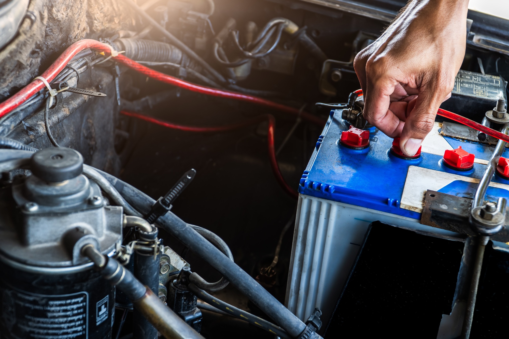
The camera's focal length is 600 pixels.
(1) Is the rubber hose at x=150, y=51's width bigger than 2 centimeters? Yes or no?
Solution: yes
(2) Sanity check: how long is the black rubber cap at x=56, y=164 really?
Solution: 5.4 centimeters
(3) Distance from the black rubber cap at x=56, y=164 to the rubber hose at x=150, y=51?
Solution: 62.4 centimeters
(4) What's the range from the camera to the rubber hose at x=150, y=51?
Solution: 119.6 centimeters
